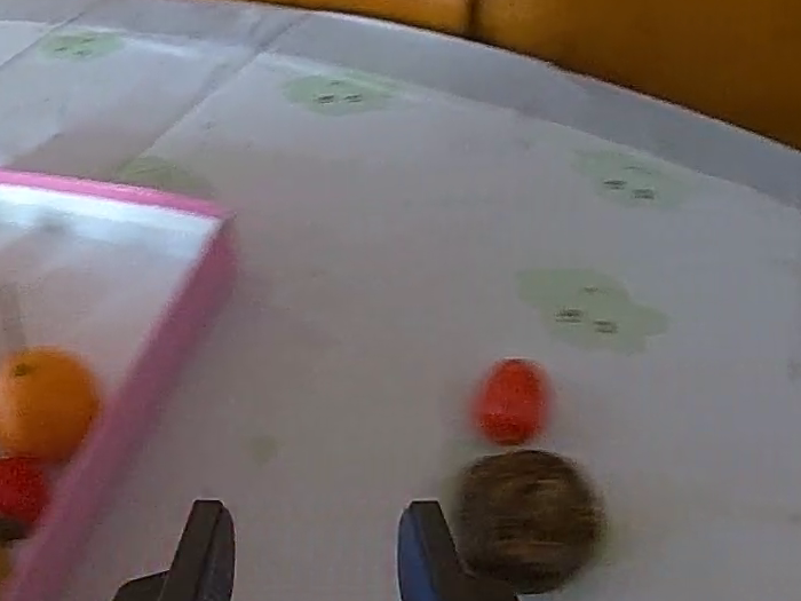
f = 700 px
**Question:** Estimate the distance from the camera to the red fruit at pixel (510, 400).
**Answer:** The camera is 23.3cm from the red fruit at pixel (510, 400).

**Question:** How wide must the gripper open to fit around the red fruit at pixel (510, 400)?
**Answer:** It's about 2.5cm across.

